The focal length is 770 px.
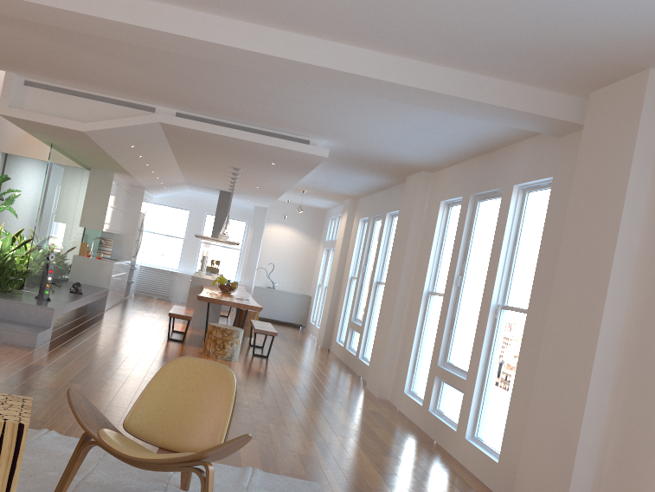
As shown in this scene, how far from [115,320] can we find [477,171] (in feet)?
21.1

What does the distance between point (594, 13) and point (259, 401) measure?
4750 millimetres

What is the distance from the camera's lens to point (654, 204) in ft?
14.2

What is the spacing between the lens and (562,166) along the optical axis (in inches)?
220

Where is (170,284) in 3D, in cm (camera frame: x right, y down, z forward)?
(-364, 89, 1765)

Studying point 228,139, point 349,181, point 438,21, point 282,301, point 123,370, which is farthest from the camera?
point 282,301

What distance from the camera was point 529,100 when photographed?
17.0ft

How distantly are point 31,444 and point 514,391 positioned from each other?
10.9 ft

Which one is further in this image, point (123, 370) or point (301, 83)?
point (123, 370)

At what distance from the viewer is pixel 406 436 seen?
22.9 ft

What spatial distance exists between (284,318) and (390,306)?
806 centimetres

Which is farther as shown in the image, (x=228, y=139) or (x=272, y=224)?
(x=272, y=224)

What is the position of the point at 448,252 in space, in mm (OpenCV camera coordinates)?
(1283, 70, 8228)

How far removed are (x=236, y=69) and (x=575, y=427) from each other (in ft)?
11.4

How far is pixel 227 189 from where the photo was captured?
576 inches

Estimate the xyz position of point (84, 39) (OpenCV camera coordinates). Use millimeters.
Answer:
(-1842, -1564, 5751)

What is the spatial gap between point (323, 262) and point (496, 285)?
1041 cm

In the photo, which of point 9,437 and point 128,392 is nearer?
point 9,437

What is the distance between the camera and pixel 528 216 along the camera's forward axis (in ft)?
20.7

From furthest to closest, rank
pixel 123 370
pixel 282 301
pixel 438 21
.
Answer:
pixel 282 301, pixel 123 370, pixel 438 21

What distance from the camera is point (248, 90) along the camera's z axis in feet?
21.2

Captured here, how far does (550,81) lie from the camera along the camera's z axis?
5.00 metres

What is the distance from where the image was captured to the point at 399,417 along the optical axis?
7.99 meters
